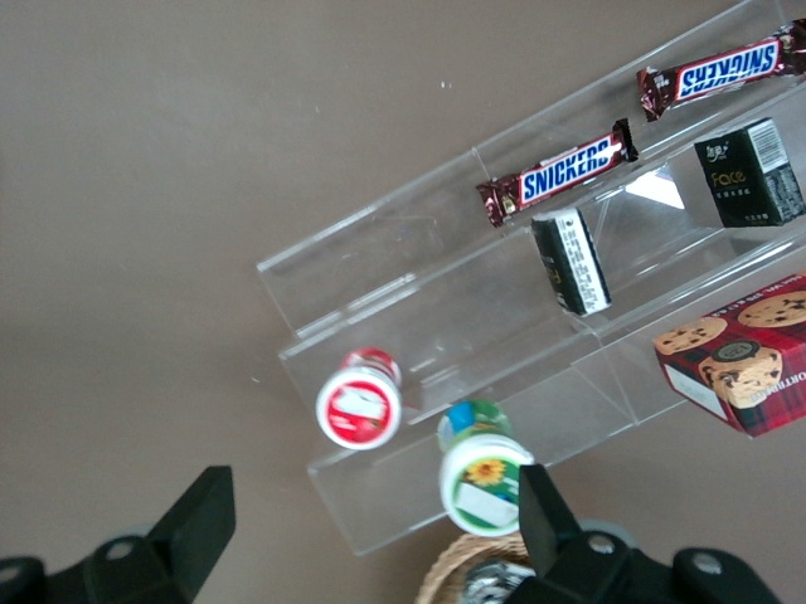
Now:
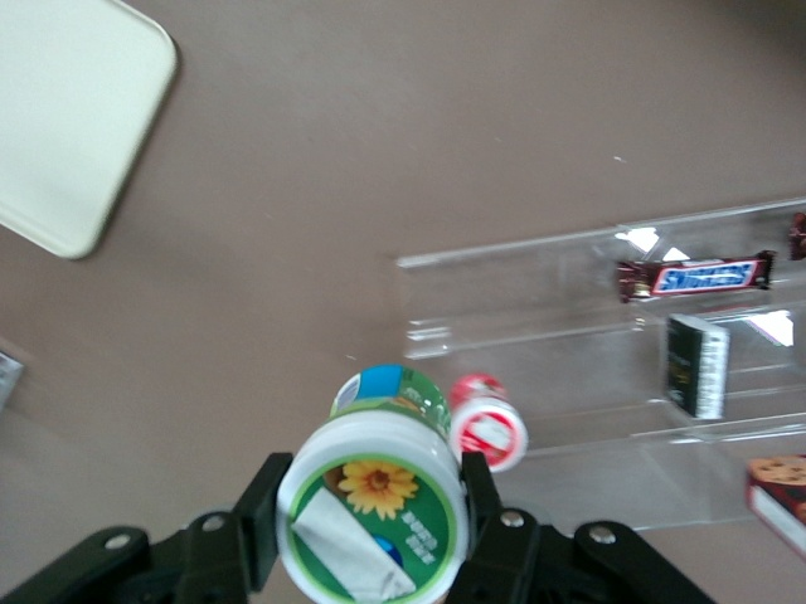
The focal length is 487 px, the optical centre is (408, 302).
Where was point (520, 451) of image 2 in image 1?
[396, 414]
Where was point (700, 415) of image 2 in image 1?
[589, 310]
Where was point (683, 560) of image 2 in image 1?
[673, 472]
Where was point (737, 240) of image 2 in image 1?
[597, 123]
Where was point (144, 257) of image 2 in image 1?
[15, 350]
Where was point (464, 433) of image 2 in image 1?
[329, 412]
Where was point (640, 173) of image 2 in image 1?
[470, 90]
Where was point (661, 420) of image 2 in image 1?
[561, 331]
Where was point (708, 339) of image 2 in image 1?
[562, 225]
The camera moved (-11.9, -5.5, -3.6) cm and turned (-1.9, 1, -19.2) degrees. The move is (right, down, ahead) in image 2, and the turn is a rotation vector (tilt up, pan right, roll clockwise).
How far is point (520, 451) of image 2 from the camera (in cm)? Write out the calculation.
Same point in image 1: (396, 414)
Lens distortion: small
With the camera's turn undone = (396, 414) rotated by (1.9, -1, 19.2) degrees = (354, 386)
Disparity in x = 354 − 520 = -166 px
Pixels from centre = 354 − 408 = -54 px
Depth = (focal length × move right − pixels from centre × move ahead) ÷ disparity = (487 × (-11.9) − (-54) × (-3.6)) ÷ (-166) = (-5795.3 − 194.4) ÷ (-166) = -5989.7 ÷ (-166) = 36.1 cm
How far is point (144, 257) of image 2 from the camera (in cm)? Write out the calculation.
Same point in image 1: (15, 350)
Lens distortion: small
With the camera's turn undone = (15, 350) rotated by (1.9, -1, 19.2) degrees = (9, 199)
Disparity in x = 9 − 144 = -135 px
Pixels from centre = 9 − 408 = -399 px
Depth = (focal length × move right − pixels from centre × move ahead) ÷ disparity = (487 × (-11.9) − (-399) × (-3.6)) ÷ (-135) = (-5795.3 − 1436.4) ÷ (-135) = -7231.7 ÷ (-135) = 53.6 cm
